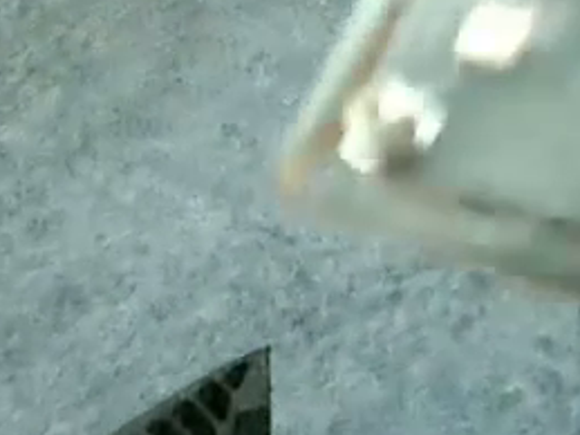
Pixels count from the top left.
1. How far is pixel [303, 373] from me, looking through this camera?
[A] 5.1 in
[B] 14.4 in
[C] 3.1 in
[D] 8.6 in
[D] 8.6 in
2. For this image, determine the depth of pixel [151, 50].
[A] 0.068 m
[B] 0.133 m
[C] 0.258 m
[C] 0.258 m
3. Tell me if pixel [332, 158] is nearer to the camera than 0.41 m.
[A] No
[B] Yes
[B] Yes
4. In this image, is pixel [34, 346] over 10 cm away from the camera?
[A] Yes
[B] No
[A] Yes
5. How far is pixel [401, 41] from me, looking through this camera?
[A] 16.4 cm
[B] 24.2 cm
[B] 24.2 cm
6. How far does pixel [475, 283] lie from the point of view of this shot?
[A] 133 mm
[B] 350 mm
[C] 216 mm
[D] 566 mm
[C] 216 mm
